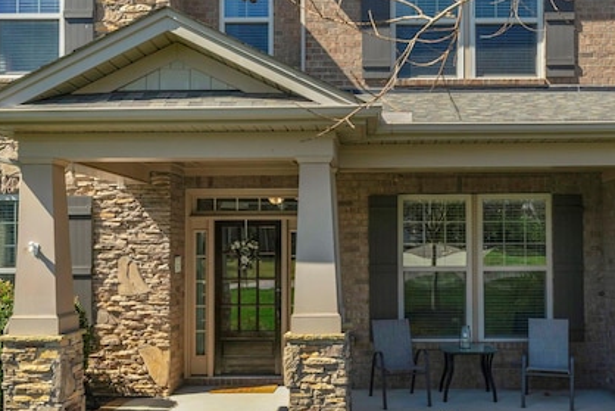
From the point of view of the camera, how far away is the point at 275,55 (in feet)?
27.8

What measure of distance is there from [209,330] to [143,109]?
397cm

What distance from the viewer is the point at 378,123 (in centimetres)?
615

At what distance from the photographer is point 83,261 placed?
26.8 ft

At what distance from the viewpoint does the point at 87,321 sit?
783 centimetres

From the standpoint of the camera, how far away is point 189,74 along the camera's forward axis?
19.5 feet

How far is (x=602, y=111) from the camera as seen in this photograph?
664cm

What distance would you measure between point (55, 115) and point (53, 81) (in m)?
0.34

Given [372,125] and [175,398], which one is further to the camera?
[175,398]

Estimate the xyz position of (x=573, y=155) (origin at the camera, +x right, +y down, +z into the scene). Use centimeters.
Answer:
(280, -53, 635)

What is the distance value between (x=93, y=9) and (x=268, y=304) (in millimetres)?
4409

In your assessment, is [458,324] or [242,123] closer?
[242,123]

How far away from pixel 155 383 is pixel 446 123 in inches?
192

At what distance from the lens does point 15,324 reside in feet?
19.3

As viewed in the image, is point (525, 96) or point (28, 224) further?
point (525, 96)

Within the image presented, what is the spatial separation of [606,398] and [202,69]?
5922 millimetres

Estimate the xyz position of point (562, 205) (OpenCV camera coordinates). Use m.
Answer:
(3.34, -0.01, 7.86)

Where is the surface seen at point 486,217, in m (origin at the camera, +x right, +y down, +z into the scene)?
(2.38, 0.15, 8.09)

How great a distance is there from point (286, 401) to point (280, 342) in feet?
4.01

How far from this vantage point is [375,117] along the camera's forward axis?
5.69 metres

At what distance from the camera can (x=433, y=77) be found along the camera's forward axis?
7.98m
